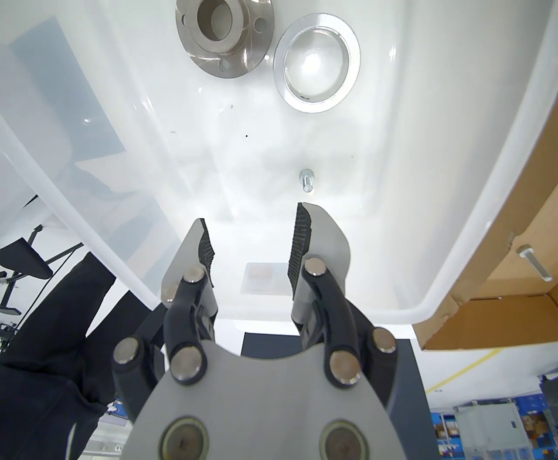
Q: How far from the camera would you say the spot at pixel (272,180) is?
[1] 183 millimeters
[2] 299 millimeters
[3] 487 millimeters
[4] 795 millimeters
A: [1] 183 millimeters
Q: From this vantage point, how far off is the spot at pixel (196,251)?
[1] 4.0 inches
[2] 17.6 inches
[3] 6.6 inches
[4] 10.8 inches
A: [1] 4.0 inches
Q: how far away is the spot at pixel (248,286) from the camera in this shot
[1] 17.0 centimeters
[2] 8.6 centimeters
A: [1] 17.0 centimeters
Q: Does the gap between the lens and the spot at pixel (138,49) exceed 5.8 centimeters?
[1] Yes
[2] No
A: [1] Yes
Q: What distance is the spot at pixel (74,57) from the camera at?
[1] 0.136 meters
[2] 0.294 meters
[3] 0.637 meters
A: [1] 0.136 meters
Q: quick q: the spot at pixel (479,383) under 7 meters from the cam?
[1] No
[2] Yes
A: [2] Yes
